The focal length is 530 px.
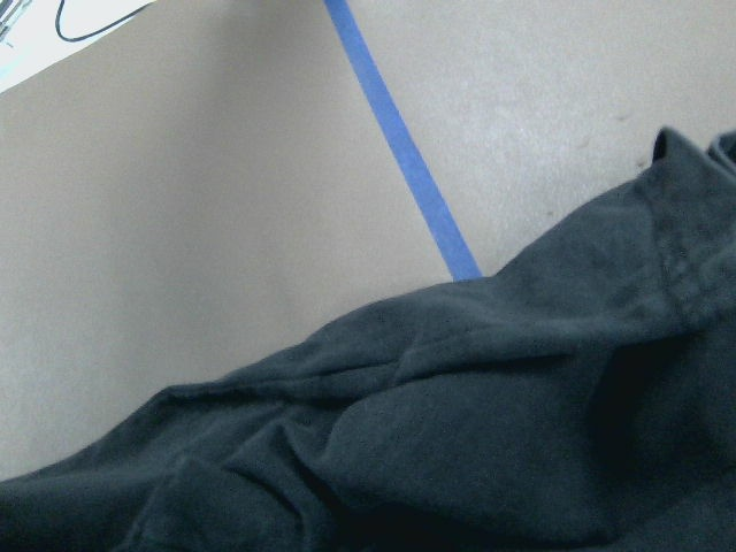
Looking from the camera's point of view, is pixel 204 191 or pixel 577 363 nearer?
pixel 577 363

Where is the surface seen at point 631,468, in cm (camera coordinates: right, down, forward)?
(7.4, 5.5, 15.0)

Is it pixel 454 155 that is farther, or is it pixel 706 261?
pixel 454 155

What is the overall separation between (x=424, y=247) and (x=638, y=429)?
93 mm

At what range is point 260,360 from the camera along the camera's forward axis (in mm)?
193

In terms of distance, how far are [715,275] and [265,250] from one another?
0.522ft

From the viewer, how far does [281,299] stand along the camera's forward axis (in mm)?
209

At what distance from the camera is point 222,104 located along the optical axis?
0.260 m

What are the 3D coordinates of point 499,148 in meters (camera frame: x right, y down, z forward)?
(0.051, -0.049, 0.210)

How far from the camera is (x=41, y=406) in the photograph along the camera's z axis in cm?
22.0

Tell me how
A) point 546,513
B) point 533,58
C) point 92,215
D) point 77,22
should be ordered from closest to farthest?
point 546,513 → point 533,58 → point 92,215 → point 77,22

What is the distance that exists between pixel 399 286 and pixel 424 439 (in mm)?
66

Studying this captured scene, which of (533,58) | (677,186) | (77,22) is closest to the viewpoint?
(677,186)

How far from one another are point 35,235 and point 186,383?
12.4cm

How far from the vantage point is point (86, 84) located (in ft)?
0.964

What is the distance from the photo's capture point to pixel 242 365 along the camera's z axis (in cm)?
20.2

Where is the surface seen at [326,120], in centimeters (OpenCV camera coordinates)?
(-2.0, -6.9, 23.9)

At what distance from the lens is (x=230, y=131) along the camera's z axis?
0.826 ft

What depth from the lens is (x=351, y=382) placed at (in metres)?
0.172

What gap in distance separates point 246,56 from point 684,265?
0.717 feet

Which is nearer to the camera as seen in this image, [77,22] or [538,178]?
[538,178]

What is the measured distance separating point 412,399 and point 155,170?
0.575 ft

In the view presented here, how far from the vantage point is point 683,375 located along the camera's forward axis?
0.491 feet
